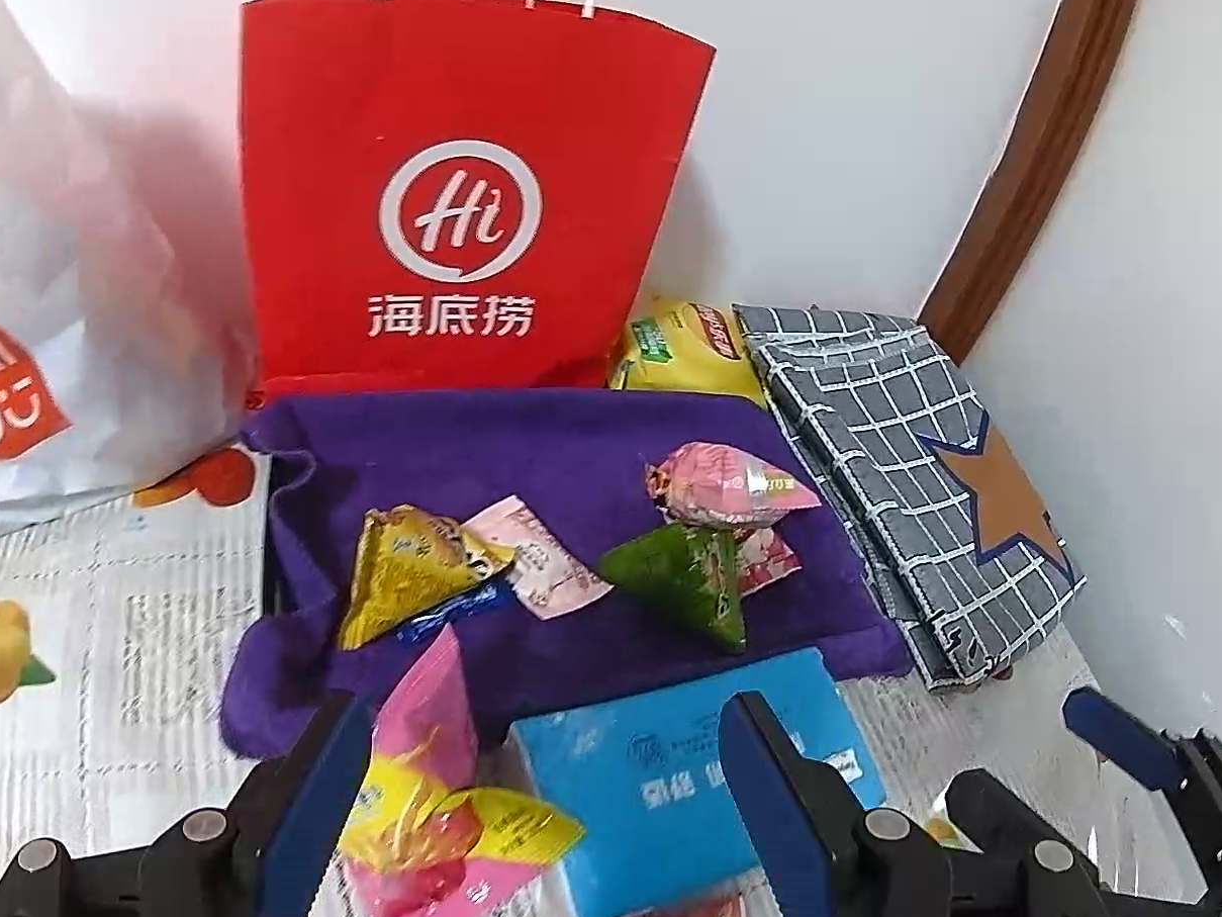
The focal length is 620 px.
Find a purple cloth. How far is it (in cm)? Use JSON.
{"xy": [441, 452], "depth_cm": 38.0}
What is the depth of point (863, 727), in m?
0.32
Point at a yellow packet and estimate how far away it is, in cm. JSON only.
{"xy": [687, 347], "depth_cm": 44.2}
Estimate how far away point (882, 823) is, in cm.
7.1
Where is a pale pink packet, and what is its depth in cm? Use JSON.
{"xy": [547, 579], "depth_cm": 31.7}
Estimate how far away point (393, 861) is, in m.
0.19
